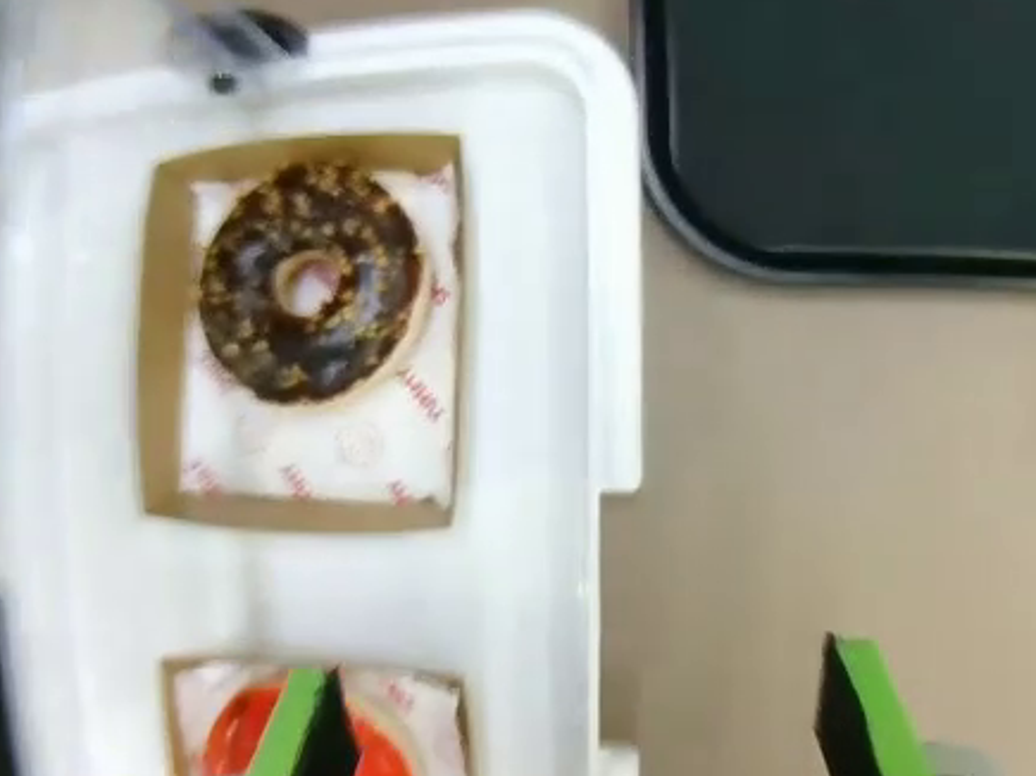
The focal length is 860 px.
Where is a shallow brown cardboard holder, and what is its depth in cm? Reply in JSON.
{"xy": [425, 153], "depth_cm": 31.7}
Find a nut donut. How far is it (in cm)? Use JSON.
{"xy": [317, 213], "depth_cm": 30.8}
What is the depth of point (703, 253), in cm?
31.7
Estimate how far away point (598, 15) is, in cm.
33.0
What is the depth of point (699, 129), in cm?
32.4
